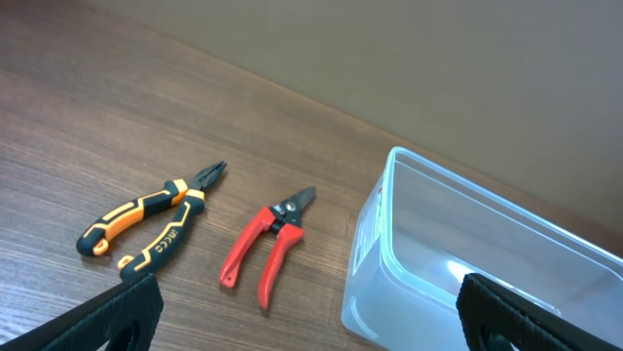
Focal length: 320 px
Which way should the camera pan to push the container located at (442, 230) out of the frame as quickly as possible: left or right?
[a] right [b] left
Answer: [b] left
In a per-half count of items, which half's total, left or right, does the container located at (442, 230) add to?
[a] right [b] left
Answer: [a] right
